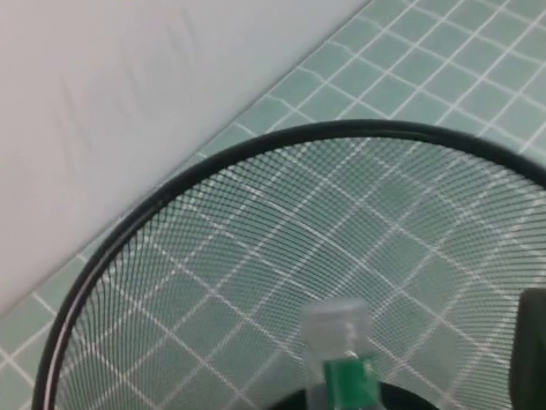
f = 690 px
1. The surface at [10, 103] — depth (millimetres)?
about 467 mm
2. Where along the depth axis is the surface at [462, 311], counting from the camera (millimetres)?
about 535 mm
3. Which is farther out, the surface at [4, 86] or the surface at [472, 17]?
the surface at [472, 17]
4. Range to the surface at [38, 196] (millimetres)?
about 534 mm
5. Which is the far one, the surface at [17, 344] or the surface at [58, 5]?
the surface at [17, 344]
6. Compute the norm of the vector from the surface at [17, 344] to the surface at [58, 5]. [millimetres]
about 273 mm
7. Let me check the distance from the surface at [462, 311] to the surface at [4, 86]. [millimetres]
about 363 mm
